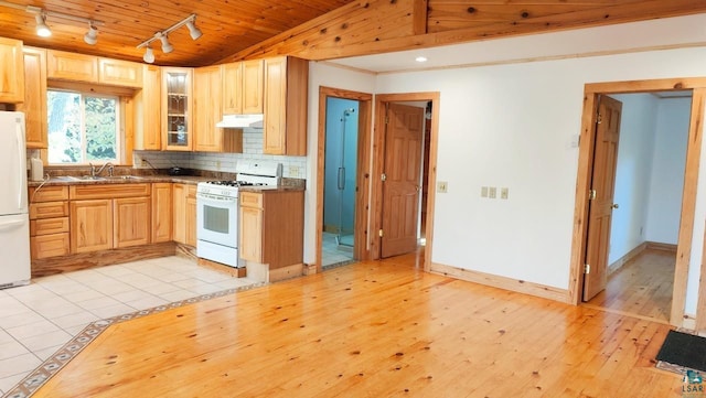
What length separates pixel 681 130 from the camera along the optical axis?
732 centimetres

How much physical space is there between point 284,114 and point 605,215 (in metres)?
3.47

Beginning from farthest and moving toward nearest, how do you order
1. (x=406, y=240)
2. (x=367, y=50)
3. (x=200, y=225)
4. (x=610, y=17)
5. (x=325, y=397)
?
(x=406, y=240)
(x=200, y=225)
(x=367, y=50)
(x=610, y=17)
(x=325, y=397)

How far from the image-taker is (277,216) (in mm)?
5195

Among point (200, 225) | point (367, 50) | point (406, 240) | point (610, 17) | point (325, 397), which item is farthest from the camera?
point (406, 240)

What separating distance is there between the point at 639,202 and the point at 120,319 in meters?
6.83

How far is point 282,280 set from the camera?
5246 mm

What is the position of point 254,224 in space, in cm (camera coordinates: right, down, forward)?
(-102, 26, 511)

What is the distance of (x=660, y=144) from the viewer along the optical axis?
7504 millimetres

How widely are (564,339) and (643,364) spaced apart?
1.86 ft

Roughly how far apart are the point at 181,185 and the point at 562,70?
446 cm

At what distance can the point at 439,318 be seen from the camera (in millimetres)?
4227

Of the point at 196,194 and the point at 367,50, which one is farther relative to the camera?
the point at 196,194

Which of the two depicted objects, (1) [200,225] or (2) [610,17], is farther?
(1) [200,225]

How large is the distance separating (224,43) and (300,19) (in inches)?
43.7

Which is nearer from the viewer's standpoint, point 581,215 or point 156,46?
point 581,215

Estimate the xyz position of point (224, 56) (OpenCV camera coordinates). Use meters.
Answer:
(-1.59, -1.76, 6.11)

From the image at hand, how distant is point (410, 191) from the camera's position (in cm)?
663

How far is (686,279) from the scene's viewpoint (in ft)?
13.6

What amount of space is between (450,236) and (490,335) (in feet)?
6.08

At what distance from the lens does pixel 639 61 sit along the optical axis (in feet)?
14.0

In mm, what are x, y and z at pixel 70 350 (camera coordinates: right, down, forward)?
(-1903, 1016, 3314)

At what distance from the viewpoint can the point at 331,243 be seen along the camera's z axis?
732cm
